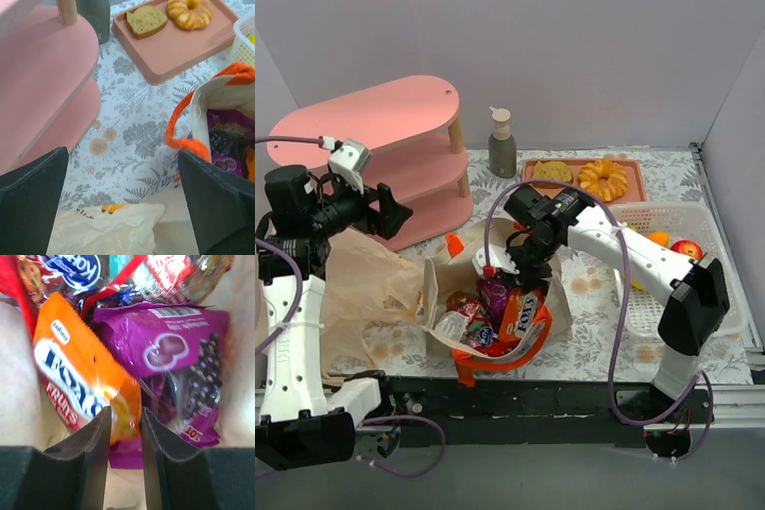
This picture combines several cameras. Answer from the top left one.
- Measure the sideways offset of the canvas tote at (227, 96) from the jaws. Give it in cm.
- Maybe 17.0 cm to the right.
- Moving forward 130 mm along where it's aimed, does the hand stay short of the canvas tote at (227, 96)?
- yes
